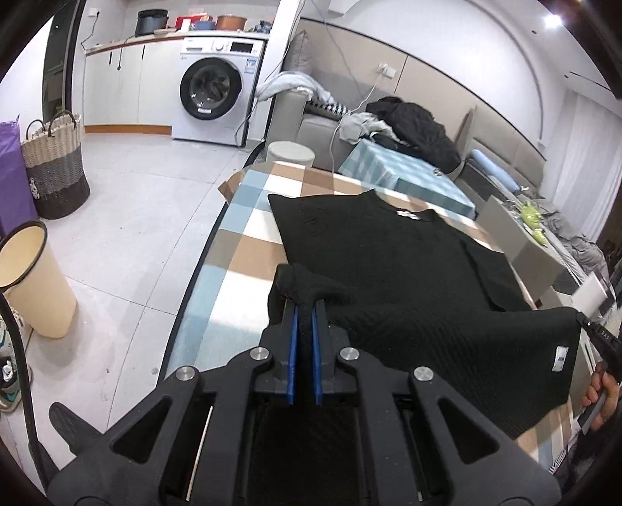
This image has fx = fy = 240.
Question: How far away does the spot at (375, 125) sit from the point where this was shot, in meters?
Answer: 1.538 meters.

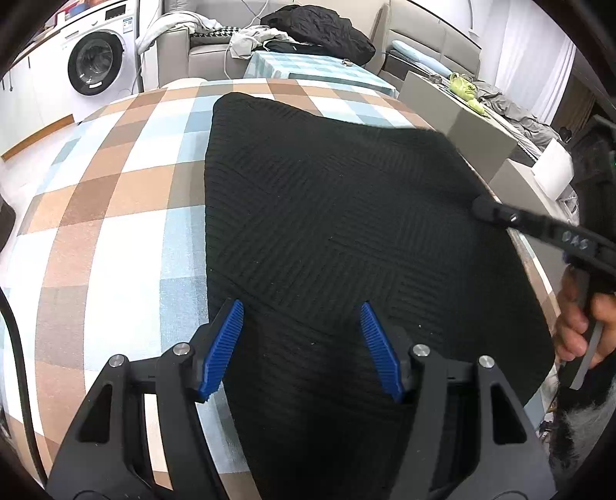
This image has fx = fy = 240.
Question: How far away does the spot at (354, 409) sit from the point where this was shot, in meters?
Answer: 0.101 meters.

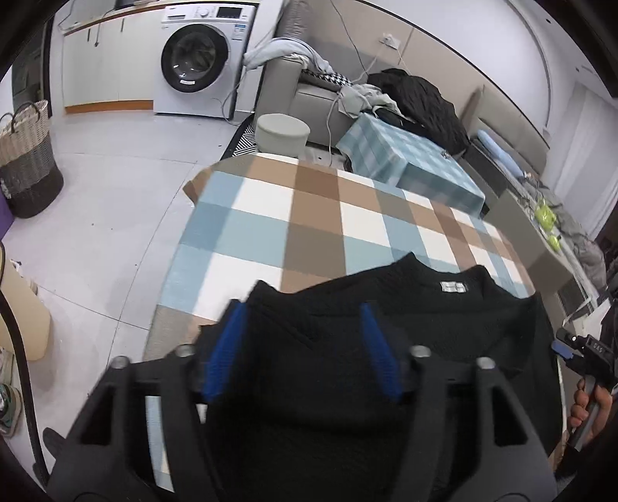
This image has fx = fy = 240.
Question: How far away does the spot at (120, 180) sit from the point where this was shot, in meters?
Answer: 0.918 meters.

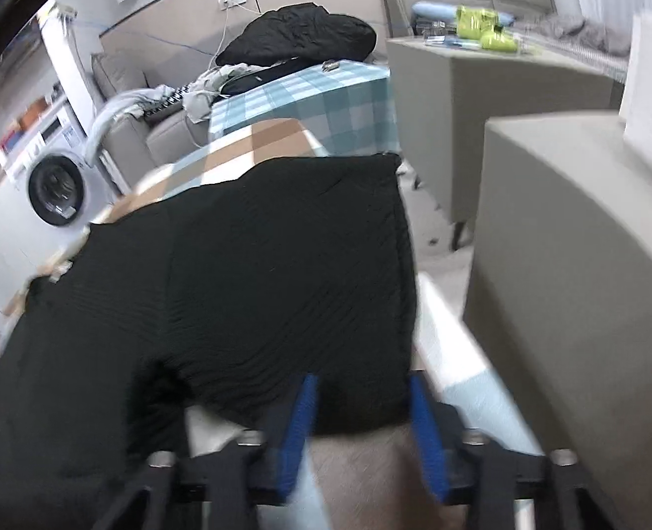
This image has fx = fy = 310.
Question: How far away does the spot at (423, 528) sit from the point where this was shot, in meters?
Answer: 0.081 meters.

